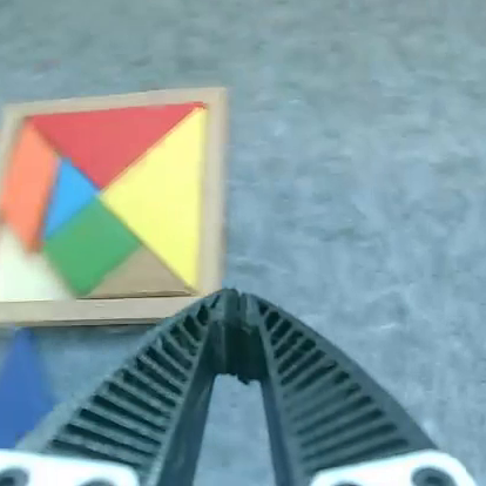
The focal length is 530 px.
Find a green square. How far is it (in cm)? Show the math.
Position in the image: (93, 242)
Opposite edges: (60, 273), (118, 220)
Size in pixels = √((118 − 60)² + (273 − 220)²) = 79 px
True size ≈ 3.4 cm
Depth = focal length × true size / size in pixels = 530 × 3.4 / 79 = 22.8 cm
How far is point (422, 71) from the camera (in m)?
0.271
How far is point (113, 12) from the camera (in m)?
0.320
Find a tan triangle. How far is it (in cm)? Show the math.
Position in the image: (143, 275)
Opposite edges: (137, 249), (139, 296)
Size in pixels = √((139 − 137)² + (296 − 249)²) = 47 px
True size ≈ 2.1 cm
Depth = focal length × true size / size in pixels = 530 × 2.1 / 47 = 23.7 cm
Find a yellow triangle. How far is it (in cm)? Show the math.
Position in the image: (156, 195)
Opposite edges: (102, 193), (201, 198)
Size in pixels = √((201 − 102)² + (198 − 193)²) = 99 px
True size ≈ 4.8 cm
Depth = focal length × true size / size in pixels = 530 × 4.8 / 99 = 25.7 cm
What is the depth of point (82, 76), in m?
0.299
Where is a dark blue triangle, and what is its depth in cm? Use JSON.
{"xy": [18, 400], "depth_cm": 21.3}
